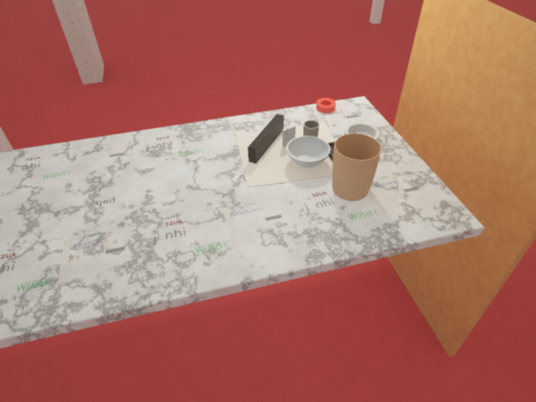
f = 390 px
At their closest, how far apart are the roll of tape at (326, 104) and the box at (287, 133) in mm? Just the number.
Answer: 177
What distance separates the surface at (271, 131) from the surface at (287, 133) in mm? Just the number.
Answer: 42
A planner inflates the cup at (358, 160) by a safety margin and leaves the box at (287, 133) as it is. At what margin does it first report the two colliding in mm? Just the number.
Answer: 175
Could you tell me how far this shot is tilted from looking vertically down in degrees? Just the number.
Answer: 47
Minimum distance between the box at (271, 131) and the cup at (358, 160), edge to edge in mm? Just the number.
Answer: 197
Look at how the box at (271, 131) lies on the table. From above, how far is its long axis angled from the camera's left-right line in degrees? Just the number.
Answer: 64
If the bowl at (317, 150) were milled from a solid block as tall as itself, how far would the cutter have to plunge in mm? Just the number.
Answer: 37
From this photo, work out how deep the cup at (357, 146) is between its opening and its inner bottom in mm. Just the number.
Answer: 120
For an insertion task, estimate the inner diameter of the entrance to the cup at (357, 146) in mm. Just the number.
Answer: 96
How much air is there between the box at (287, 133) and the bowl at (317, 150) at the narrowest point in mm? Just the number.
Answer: 31
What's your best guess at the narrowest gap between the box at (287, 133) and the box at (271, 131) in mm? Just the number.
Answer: 28
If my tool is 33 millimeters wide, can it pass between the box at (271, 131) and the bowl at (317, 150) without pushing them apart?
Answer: Yes
